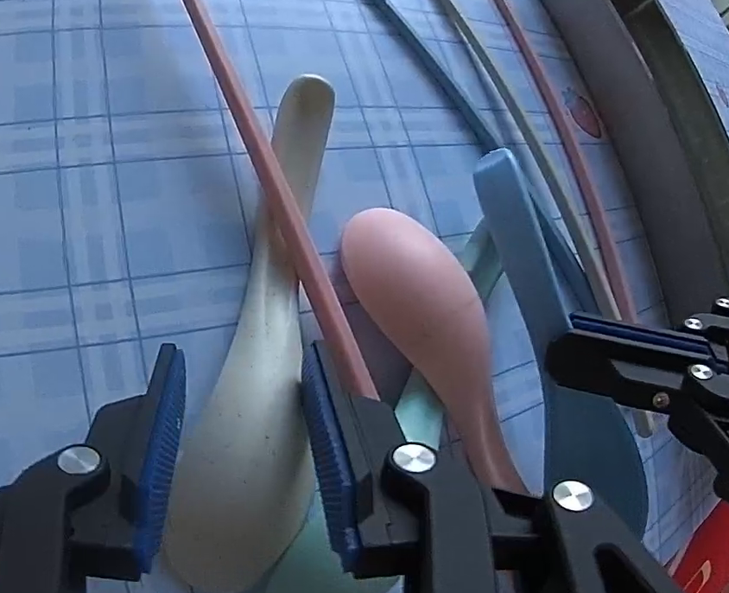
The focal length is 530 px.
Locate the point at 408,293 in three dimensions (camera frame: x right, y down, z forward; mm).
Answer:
(12, -1, 149)

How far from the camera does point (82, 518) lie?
2.53 inches

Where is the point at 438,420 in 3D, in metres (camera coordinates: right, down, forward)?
(0.023, 0.037, 0.155)

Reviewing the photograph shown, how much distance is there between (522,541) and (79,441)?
10.2cm

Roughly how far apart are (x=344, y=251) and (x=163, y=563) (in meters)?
0.10

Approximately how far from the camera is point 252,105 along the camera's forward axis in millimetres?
158

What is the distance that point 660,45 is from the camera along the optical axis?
281mm

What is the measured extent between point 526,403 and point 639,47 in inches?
10.18

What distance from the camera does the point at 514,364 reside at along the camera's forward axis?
0.609ft

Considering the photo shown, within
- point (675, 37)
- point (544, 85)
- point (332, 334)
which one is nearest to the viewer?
point (332, 334)

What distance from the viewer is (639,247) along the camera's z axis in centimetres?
24.5

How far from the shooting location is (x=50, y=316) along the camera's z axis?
0.12 meters

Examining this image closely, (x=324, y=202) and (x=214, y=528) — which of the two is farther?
(x=324, y=202)

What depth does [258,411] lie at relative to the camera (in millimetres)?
126

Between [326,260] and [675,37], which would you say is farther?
[675,37]

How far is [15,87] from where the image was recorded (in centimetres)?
12.2

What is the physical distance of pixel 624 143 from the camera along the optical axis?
0.818 ft

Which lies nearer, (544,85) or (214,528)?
(214,528)

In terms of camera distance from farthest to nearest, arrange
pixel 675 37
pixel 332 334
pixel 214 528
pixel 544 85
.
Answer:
pixel 675 37
pixel 544 85
pixel 332 334
pixel 214 528

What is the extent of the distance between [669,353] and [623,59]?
16.9 centimetres

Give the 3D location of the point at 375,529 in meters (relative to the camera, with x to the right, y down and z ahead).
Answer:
(0.003, 0.034, 0.074)

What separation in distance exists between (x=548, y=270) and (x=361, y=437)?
8.4 centimetres

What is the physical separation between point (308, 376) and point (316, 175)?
0.07 metres
